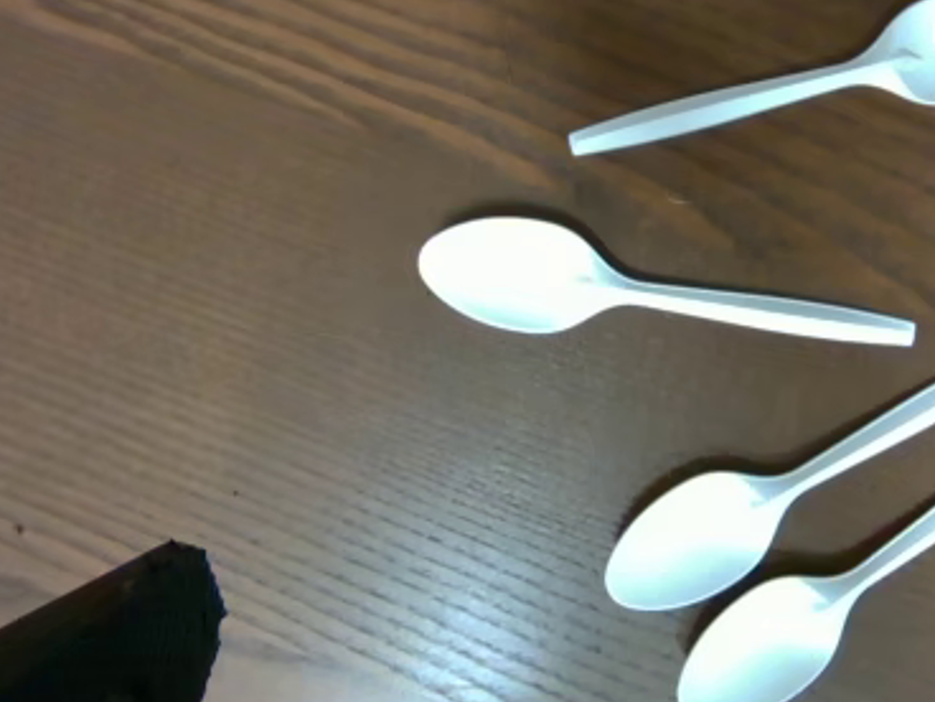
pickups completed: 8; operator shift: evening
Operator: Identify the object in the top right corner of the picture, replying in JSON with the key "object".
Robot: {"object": "white spoon"}
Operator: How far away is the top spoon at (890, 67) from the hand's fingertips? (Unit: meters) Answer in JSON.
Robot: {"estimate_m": 0.239}
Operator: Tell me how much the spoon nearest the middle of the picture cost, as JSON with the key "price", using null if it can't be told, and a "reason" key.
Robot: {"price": null, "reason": "The photo doesn't show what the spoon cost."}
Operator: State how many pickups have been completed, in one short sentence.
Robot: 8 pickups have been completed.
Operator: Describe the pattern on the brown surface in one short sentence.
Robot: The brown surface has a streaky wood-grain pattern.
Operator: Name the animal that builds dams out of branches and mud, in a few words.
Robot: The beaver
